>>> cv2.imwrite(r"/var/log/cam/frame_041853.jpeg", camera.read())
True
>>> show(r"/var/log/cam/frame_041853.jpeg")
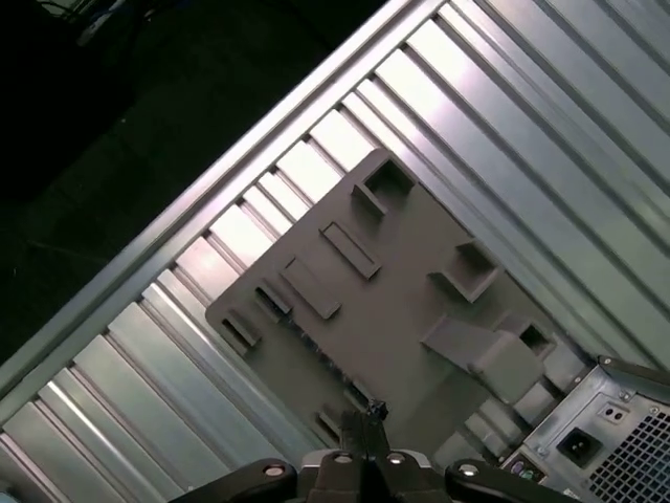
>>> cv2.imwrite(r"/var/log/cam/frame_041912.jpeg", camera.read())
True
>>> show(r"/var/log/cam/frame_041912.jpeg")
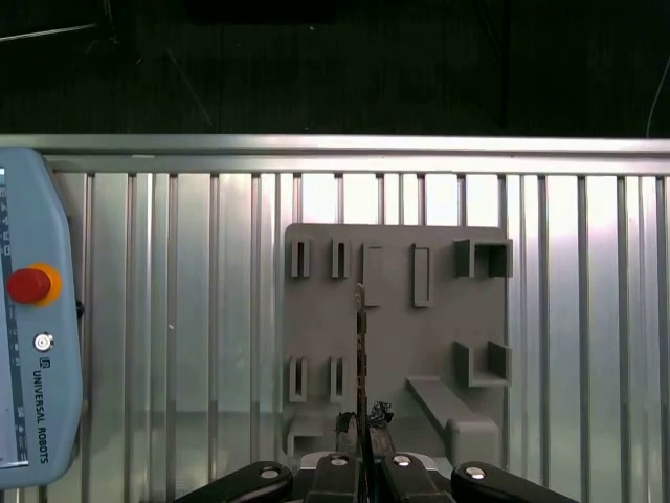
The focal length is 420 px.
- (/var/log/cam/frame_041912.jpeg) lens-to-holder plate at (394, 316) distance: 39.0 cm
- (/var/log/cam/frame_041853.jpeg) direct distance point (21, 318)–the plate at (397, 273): 123.6 cm
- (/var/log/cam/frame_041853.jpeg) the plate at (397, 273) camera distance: 34.9 cm
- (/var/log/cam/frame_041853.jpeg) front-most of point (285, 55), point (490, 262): point (490, 262)
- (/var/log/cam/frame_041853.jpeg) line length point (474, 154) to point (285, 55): 99.8 cm
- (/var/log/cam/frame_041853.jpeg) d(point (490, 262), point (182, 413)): 27.9 cm
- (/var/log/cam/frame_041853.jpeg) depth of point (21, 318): 114.6 cm
